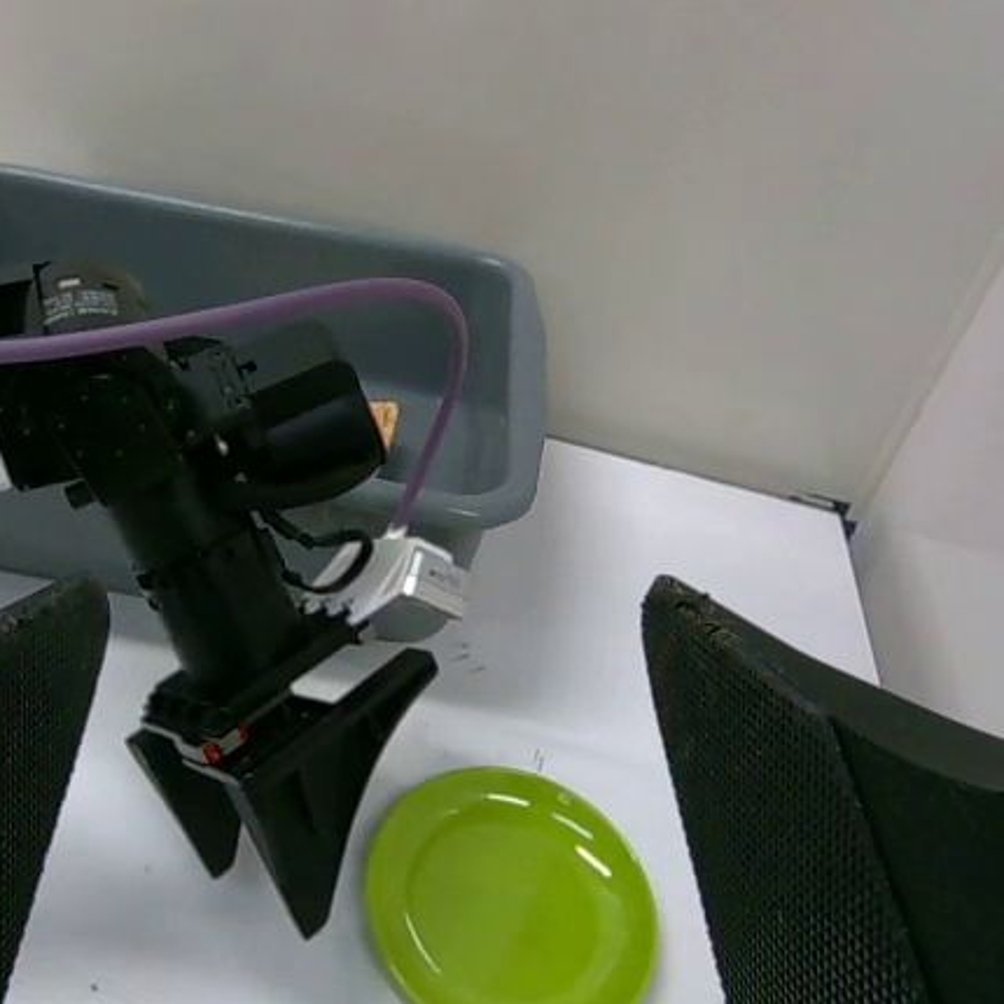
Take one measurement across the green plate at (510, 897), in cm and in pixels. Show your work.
True span ≈ 14.9 cm
Opposite edges: (367, 905), (652, 905)
Span in the image = 652 - 367 = 285 px
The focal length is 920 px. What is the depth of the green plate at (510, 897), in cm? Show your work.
Depth = focal length * true span / span in the image = 920 * 14.9 / 285 = 48.1 cm
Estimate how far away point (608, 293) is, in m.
0.767
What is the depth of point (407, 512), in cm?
49.4
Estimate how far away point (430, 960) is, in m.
0.442
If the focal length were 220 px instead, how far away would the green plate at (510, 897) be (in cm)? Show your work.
Depth = focal length * true span / span in the image = 220 * 14.9 / 285 = 11.5 cm
